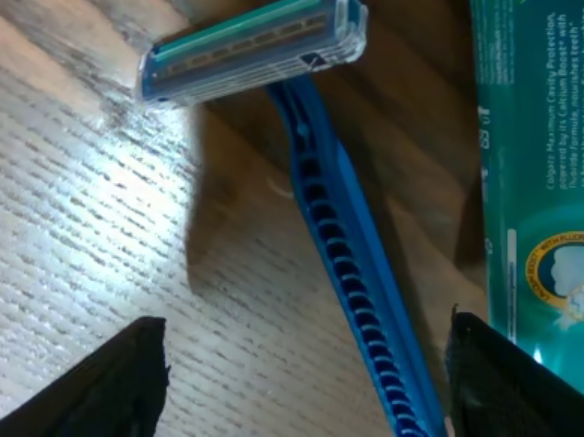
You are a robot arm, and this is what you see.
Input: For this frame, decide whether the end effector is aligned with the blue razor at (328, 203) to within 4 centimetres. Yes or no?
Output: Yes
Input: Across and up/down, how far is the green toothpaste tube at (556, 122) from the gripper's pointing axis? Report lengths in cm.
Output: right: 4.5, up: 4.3
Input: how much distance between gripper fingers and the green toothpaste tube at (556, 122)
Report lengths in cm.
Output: 6.2
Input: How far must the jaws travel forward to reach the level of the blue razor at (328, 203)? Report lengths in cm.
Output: 1.0
